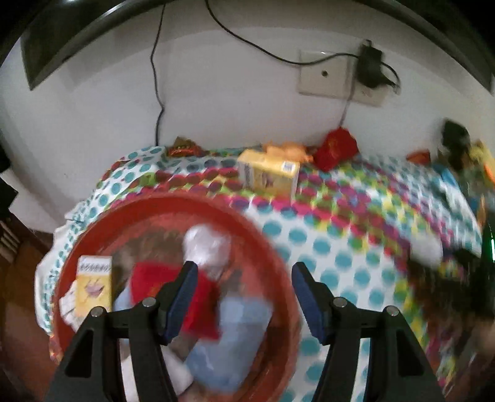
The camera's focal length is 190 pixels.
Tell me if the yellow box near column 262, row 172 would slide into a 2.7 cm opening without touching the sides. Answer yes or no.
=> No
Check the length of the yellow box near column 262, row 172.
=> 9 cm
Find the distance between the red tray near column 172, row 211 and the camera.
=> 26 cm
